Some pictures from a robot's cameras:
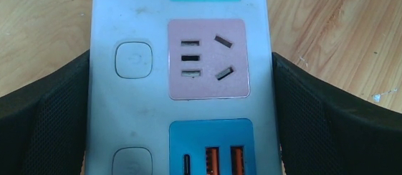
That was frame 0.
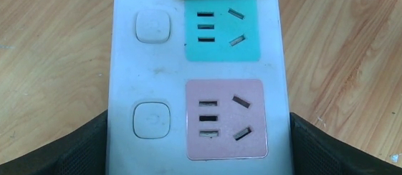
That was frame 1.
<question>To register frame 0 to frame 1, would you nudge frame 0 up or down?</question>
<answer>down</answer>
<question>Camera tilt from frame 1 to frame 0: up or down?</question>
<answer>down</answer>
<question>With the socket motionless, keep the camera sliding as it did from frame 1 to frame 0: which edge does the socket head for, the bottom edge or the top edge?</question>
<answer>the top edge</answer>
